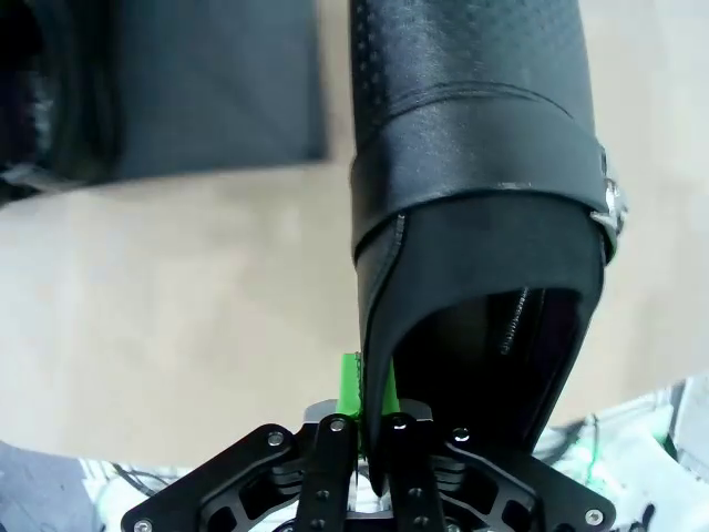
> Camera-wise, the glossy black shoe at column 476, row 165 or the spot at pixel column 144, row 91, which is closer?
The glossy black shoe at column 476, row 165.
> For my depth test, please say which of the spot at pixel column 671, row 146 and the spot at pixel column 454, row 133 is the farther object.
The spot at pixel column 671, row 146.
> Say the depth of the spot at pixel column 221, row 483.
About 84 mm.
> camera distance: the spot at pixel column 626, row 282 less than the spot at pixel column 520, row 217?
No.
